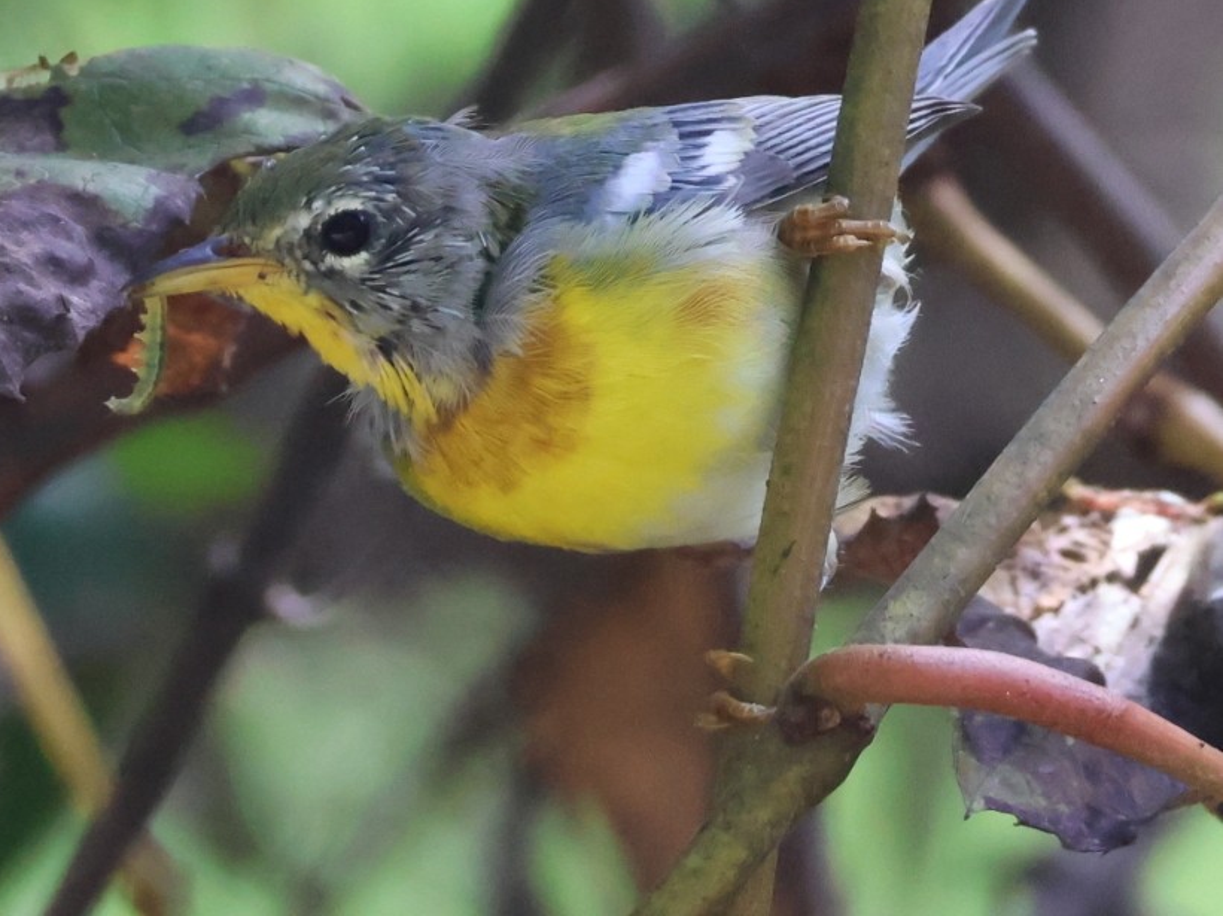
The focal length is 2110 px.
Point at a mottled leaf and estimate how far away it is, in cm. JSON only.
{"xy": [1100, 636], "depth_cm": 22.1}
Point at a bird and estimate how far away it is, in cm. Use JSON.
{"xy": [586, 292], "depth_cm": 20.9}
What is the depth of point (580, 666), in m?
0.319
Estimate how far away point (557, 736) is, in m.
0.316
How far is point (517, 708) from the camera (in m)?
0.320
